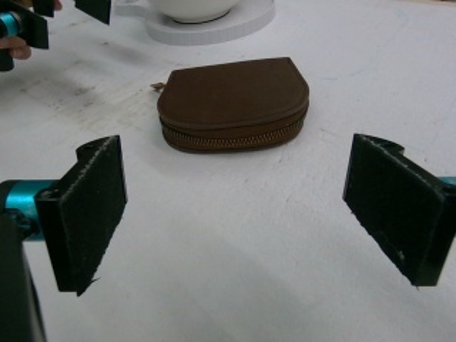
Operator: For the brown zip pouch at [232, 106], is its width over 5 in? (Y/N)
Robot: N.
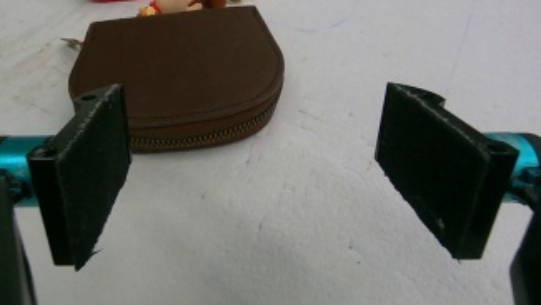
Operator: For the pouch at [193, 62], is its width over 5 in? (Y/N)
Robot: N.
